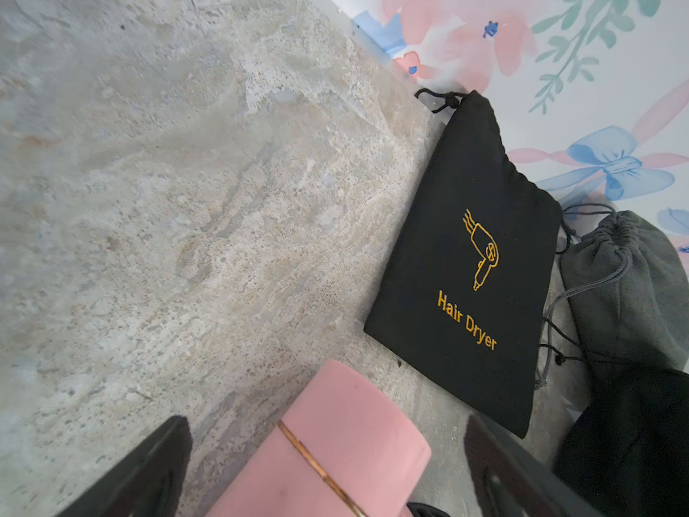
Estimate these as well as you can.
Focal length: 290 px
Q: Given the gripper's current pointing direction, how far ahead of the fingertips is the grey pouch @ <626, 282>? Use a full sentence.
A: The approach-axis offset between the TCP and the grey pouch @ <626, 282> is 20.7 cm.
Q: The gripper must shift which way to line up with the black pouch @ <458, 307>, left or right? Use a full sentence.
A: From the hand's current position, the black pouch @ <458, 307> is to the right.
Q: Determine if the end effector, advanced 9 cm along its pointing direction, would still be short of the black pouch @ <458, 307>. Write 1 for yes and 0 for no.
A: 1
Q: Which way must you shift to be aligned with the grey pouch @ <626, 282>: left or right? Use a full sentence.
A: Relative to the end effector, the grey pouch @ <626, 282> falls on the right.
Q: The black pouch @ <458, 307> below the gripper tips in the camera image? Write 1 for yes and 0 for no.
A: 0.
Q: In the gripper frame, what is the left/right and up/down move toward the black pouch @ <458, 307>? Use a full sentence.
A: The alignment correction needed for the black pouch @ <458, 307> in gripper coordinates is 11.4 cm right and 6.3 cm down.
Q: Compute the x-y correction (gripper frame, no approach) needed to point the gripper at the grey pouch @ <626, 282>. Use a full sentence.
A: The sideways and vertical offset from the gripper's axis to the grey pouch @ <626, 282> is 32.0 cm right and 7.2 cm down.
